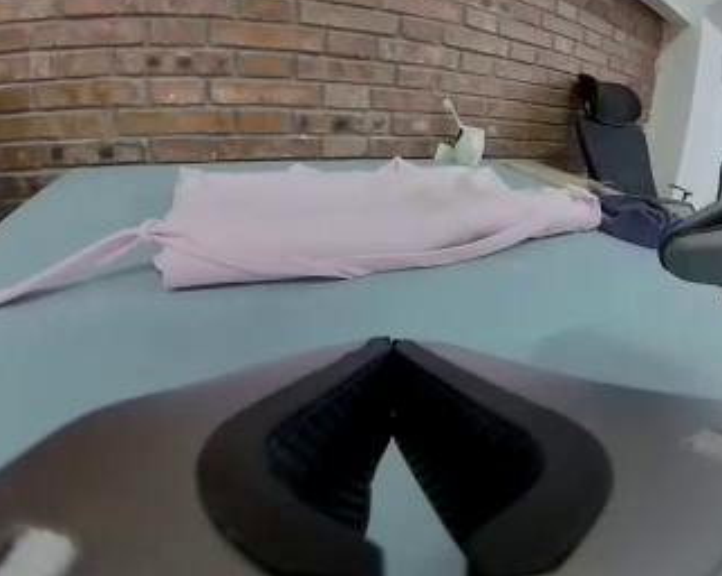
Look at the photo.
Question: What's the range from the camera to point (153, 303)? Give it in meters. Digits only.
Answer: 0.274

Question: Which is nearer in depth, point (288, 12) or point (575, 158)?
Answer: point (288, 12)

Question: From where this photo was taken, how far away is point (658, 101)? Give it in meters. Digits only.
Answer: 1.069

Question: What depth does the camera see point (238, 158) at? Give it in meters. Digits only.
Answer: 0.665

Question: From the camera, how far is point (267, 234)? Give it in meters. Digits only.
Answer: 0.335

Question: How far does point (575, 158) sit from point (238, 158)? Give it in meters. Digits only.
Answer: 1.144

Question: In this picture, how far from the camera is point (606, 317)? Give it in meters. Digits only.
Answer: 0.295

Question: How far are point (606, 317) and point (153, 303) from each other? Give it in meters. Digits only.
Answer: 0.411

